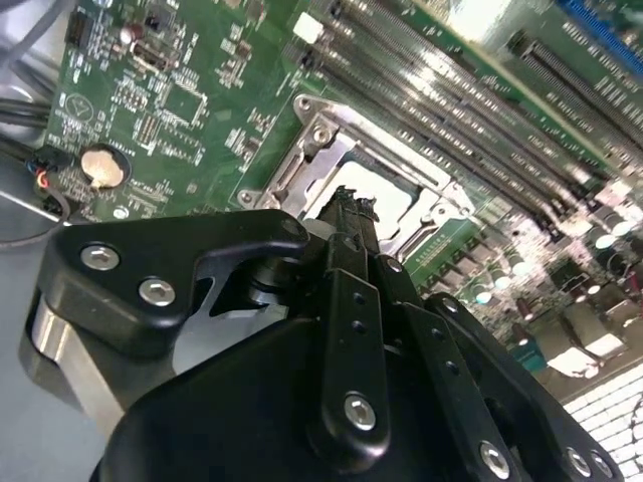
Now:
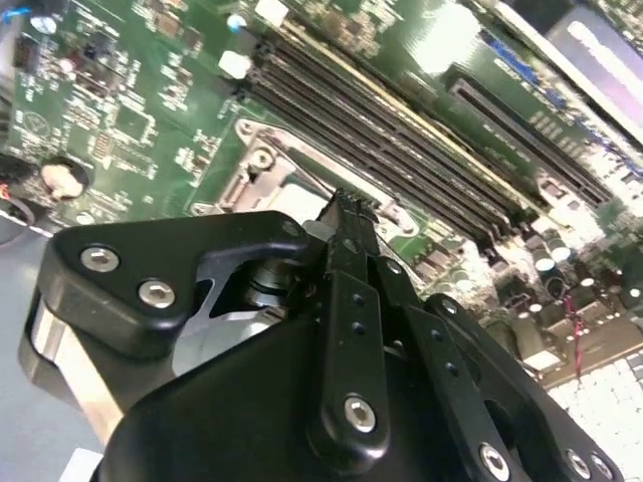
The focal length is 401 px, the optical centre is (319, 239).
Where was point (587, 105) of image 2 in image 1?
out of view
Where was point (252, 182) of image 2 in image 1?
[308, 162]
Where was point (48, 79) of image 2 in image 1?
[98, 58]
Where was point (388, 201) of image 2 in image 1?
[447, 179]
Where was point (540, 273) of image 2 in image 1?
[598, 252]
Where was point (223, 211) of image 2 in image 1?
[274, 196]
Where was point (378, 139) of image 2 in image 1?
[441, 111]
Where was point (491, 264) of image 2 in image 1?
[554, 242]
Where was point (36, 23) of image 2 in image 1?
out of view
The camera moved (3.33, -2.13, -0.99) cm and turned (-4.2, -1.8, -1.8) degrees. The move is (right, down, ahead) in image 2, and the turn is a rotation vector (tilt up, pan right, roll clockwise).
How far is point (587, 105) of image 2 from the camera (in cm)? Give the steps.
In image 1: out of view, so can't triangulate
Depth by eye ≈ 9.1 cm
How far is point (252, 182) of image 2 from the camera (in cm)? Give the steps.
In image 1: (308, 162)
Lens distortion: small
Corrected for the turn = (308, 162) rotated by (4.2, 1.8, 1.8) degrees = (323, 131)
Disparity in x = 323 - 252 = 71 px
Pixels from centre = 323 - 319 = 4 px
Depth = (focal length * move right - pixels from centre * move ahead) / disparity = (401 * 3.33 - 4 * (-0.99)) / 71 = (1335.33 - (-3.96)) / 71 = 1339.29 / 71 = 18.9 cm
